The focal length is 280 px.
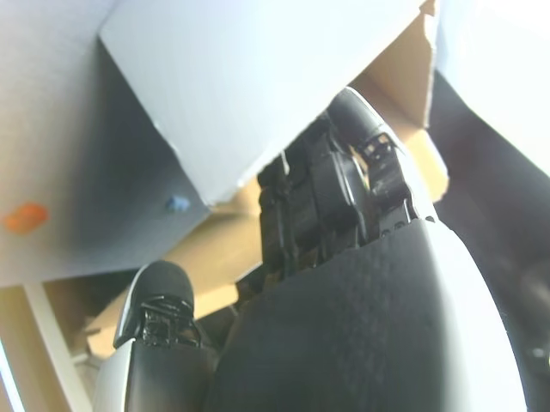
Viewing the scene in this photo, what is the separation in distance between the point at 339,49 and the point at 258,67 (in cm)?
4.1

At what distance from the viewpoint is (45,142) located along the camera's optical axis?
237 mm

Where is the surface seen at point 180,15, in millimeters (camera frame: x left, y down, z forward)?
(66, -117, 161)

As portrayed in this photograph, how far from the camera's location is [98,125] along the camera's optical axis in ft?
0.832

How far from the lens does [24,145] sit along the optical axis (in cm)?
22.8

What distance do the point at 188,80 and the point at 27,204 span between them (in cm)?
24.7

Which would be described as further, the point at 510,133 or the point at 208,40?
the point at 510,133

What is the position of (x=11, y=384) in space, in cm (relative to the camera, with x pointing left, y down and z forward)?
(46.5, 27.4, 44.5)

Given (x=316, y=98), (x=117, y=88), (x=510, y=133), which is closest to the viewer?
(x=316, y=98)

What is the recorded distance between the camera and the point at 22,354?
1.599ft

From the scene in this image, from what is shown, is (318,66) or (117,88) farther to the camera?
(117,88)

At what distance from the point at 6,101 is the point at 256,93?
0.198m

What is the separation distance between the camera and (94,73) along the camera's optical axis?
0.215m

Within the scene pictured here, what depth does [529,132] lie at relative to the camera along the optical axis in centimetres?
36.9

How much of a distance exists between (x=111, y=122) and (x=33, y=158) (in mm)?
71

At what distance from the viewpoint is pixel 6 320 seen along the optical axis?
50.0cm

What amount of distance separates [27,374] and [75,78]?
0.549 meters

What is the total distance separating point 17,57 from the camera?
0.178m

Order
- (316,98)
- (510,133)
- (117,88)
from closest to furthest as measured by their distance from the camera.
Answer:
(316,98) < (117,88) < (510,133)

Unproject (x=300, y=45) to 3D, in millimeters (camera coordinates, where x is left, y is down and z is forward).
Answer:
(-3, -79, 128)

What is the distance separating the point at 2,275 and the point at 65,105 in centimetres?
25.7

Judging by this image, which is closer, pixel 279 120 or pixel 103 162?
pixel 279 120

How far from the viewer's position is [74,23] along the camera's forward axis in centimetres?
18.2
